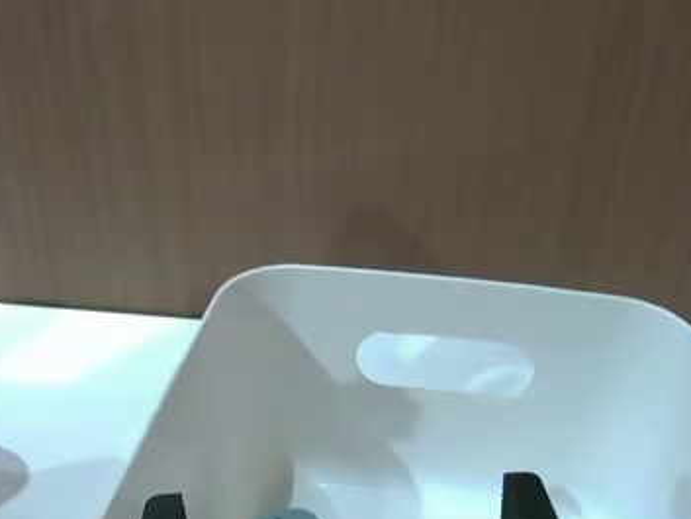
From the viewpoint of this photo, pixel (290, 406) is fourteen inches away.
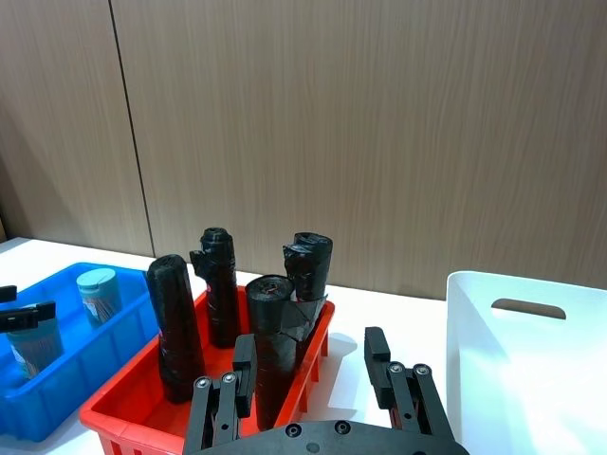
From the viewpoint of this photo, pixel (327, 130) is twenty-two inches away.
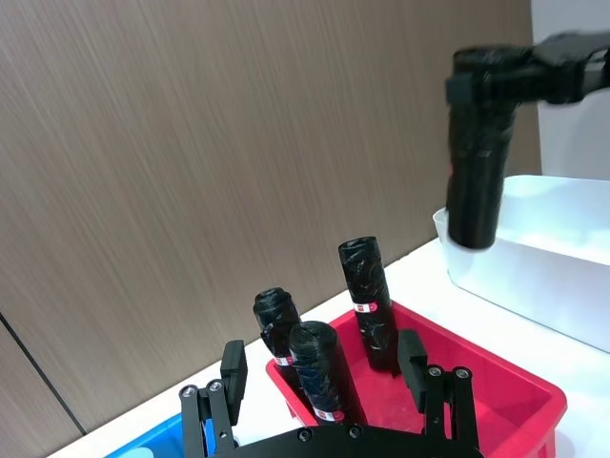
From the viewpoint of this photo, pixel (48, 362) is eighteen inches away.
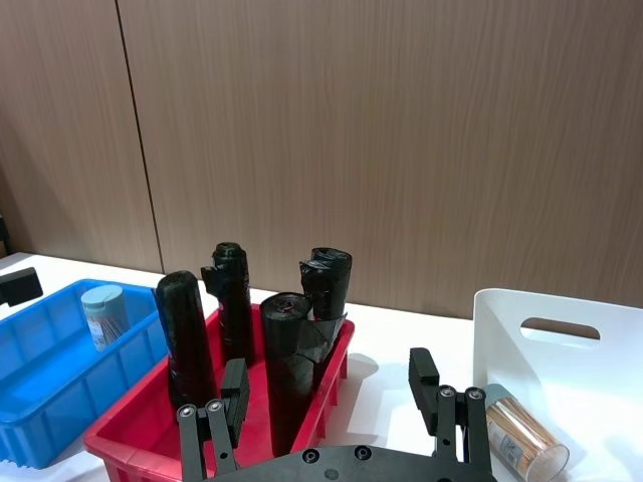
From the viewpoint of this photo, pixel (562, 48) is seventeen inches away.
